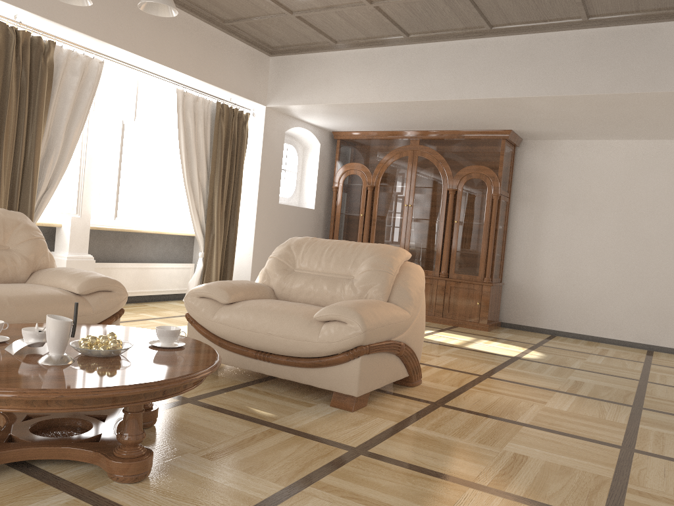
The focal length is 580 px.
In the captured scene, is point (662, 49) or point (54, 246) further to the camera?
point (54, 246)

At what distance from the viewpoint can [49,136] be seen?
459 centimetres

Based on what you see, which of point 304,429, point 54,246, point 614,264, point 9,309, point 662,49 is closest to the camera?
point 304,429

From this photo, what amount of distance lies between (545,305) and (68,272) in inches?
211

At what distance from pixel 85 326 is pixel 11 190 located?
7.06 feet

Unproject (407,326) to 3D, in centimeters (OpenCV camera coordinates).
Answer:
(43, 45, 358)

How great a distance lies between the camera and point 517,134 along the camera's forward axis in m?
6.80

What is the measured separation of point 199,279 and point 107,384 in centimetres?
434

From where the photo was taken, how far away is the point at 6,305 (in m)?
2.97

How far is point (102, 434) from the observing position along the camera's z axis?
7.32 feet

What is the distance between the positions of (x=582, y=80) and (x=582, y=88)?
0.22 feet

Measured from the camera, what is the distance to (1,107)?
414 centimetres

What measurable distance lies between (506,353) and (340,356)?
2713mm

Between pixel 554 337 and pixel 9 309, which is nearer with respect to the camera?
pixel 9 309

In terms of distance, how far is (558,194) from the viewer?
6.90 metres

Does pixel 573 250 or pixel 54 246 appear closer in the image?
pixel 54 246

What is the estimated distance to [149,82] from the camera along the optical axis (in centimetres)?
595

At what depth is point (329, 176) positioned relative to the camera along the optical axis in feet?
25.9

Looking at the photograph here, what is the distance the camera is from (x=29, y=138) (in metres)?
4.35

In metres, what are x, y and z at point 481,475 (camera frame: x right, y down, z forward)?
(0.59, 0.91, 2.40)

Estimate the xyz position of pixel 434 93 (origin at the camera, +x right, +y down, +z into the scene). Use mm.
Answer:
(933, -1518, 5574)

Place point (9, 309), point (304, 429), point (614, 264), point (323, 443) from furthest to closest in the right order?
1. point (614, 264)
2. point (9, 309)
3. point (304, 429)
4. point (323, 443)

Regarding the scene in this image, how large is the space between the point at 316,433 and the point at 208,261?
3.70 metres
